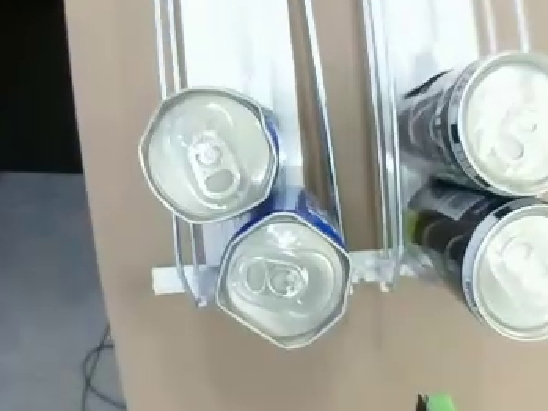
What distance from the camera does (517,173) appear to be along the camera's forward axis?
0.20 metres

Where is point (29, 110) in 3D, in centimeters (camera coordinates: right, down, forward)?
(-39.3, -16.1, 85.3)

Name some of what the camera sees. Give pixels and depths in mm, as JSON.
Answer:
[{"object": "black cans", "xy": [526, 267], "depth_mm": 205}, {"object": "blue cans", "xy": [283, 273], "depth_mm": 213}, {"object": "dispenser", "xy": [236, 0], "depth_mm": 337}]

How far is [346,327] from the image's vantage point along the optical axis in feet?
1.18

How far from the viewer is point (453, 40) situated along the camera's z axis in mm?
334

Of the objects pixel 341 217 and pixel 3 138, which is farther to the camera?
pixel 3 138

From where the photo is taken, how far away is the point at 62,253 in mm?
1305

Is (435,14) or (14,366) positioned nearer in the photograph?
(435,14)

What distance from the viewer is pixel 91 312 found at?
51.73 inches

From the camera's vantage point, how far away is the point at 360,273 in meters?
0.35

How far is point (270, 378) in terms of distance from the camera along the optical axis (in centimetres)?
36.3

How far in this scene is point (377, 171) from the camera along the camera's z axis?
346mm

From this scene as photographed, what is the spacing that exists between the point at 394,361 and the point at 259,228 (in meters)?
0.20

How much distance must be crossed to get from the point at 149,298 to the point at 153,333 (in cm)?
2.4

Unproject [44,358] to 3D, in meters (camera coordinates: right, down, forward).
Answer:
(-0.586, 0.383, 1.329)

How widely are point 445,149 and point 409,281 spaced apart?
14.6 centimetres

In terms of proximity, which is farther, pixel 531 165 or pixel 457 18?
pixel 457 18

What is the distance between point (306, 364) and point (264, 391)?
0.03 meters
